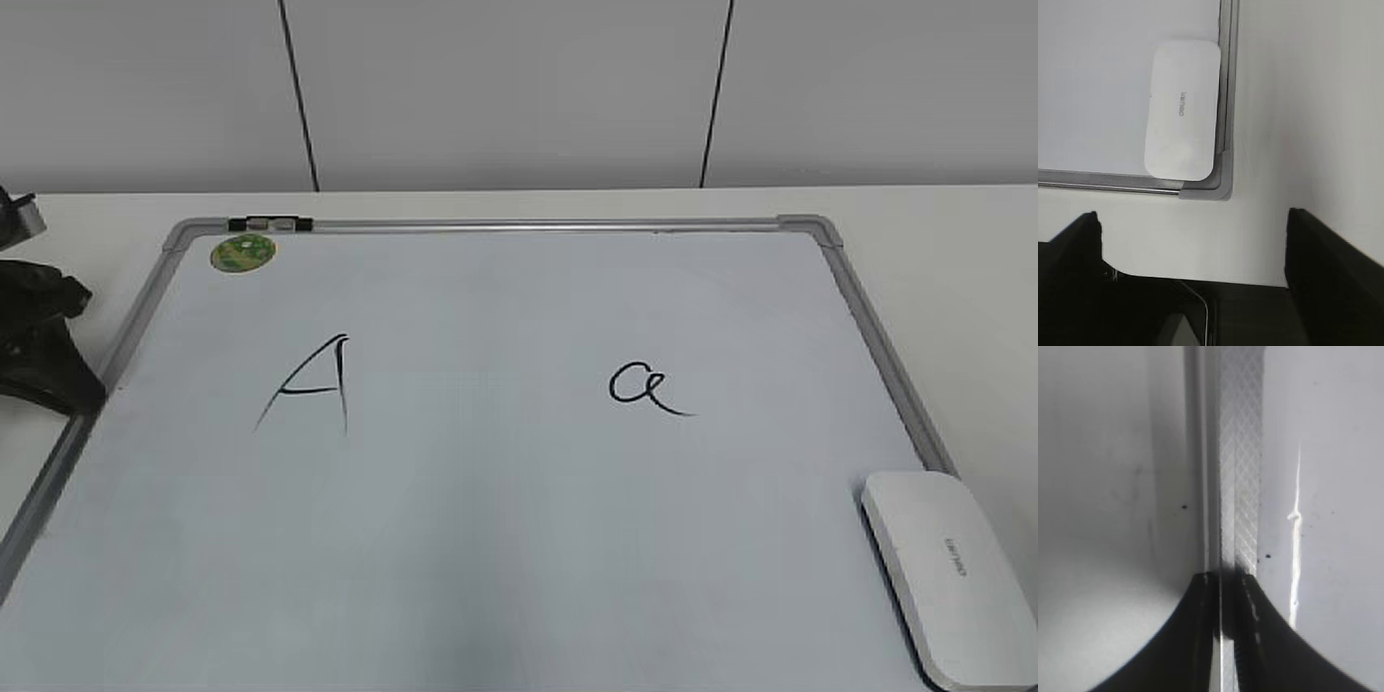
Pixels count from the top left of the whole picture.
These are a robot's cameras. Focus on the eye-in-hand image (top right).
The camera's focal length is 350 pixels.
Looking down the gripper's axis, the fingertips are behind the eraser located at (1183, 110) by 8in.
